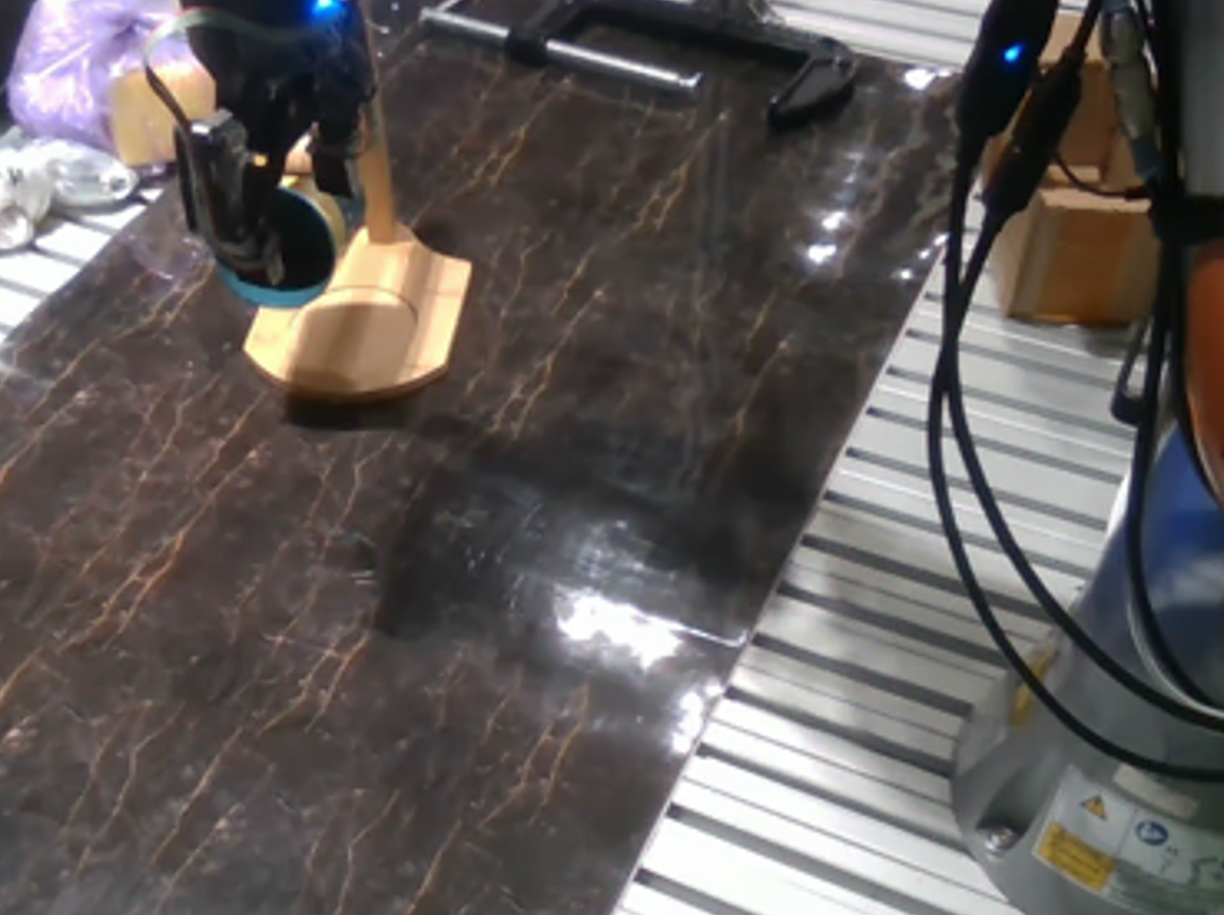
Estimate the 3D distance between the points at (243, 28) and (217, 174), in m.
0.068
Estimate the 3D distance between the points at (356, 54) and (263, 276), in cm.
12.8
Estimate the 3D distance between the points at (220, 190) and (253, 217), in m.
0.035
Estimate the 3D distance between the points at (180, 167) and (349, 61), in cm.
13.0
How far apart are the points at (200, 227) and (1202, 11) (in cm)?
46.1
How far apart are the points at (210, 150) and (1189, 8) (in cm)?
42.7
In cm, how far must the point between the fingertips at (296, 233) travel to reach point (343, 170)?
4.6
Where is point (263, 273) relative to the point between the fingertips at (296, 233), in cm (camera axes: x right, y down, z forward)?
-1.2, 2.9, -3.8
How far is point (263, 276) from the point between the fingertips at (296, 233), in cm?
4.9
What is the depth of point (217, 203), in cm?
73.7
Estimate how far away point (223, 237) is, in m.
0.749
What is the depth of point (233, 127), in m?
0.739
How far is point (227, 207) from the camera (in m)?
0.742
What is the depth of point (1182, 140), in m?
0.495
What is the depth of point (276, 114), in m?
0.752
